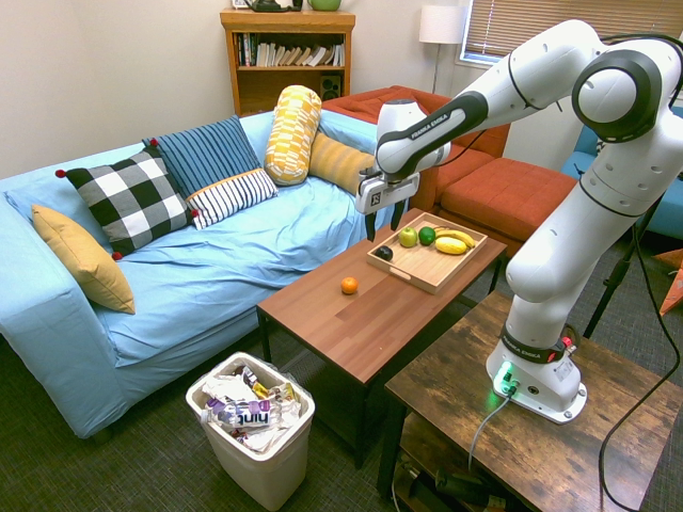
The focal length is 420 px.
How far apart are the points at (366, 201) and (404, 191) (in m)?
0.141
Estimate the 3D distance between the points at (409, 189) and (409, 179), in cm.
2.7
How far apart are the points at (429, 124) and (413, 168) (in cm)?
9.8
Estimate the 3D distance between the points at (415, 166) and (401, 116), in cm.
14.0
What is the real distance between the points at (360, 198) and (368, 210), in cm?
3.7
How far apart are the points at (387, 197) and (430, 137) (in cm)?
27.5
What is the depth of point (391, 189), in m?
1.050
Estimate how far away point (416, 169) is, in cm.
87.4
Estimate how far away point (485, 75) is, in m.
0.735
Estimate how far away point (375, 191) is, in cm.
101.1
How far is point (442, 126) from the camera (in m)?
0.773
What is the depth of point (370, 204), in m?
1.018
